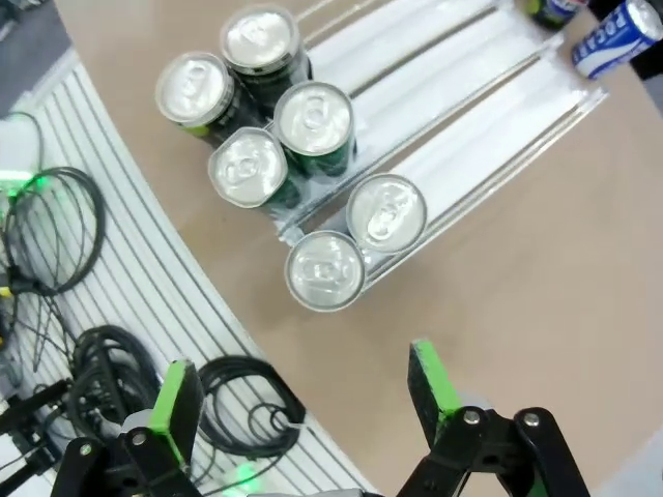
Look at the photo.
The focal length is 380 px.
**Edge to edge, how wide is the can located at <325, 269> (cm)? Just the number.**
5.0

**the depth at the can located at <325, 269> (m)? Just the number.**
0.236

